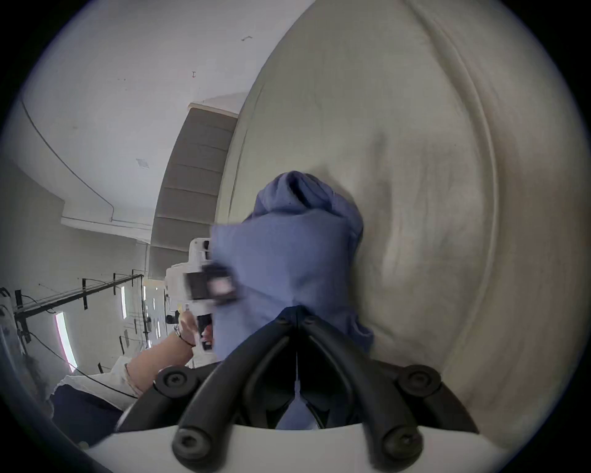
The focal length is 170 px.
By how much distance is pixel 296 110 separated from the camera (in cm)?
18.1

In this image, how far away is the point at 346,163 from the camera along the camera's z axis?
0.108m

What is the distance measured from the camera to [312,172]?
141 mm

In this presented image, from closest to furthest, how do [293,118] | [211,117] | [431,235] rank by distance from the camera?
[431,235] → [293,118] → [211,117]

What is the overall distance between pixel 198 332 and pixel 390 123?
14.31 inches

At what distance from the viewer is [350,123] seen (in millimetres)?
105

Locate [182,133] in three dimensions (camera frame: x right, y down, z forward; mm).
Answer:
(-713, -650, 829)

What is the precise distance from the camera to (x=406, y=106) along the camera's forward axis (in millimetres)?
67

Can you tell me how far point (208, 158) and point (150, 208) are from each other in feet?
12.451

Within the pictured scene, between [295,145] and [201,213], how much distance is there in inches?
34.41

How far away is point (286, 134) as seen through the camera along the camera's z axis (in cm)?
19.9

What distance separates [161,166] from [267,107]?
220.6 cm

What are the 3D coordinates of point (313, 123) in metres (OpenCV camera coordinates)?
(0.018, -0.110, 0.147)

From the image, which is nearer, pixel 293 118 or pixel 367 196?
pixel 367 196

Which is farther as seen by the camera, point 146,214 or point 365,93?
point 146,214

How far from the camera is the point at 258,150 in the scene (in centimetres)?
29.6

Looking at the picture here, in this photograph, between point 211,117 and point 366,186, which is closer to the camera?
point 366,186

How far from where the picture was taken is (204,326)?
0.818ft

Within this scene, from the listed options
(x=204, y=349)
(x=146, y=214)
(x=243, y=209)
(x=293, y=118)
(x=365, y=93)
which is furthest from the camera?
(x=146, y=214)

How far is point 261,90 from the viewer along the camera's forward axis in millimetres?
437

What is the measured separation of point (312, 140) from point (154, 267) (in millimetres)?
975

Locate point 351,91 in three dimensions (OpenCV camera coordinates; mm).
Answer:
(45, -117, 104)

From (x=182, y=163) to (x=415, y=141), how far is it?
43.95 inches
